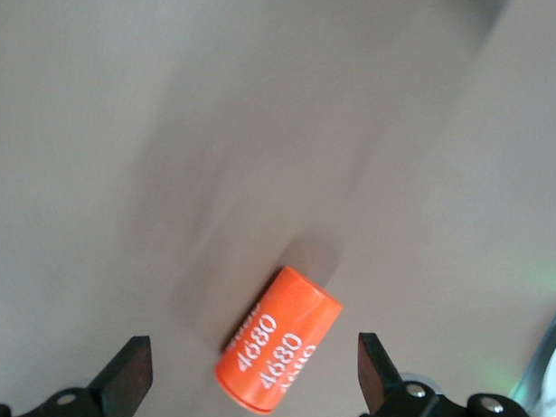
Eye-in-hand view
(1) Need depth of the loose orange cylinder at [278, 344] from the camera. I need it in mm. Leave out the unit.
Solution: 207
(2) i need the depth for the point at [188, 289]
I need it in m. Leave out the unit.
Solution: 0.219
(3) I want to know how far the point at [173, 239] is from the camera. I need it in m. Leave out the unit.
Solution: 0.209
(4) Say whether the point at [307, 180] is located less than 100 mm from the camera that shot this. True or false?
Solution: false
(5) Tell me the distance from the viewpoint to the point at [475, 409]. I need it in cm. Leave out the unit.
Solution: 9.5
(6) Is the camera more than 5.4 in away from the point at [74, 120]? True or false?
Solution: true
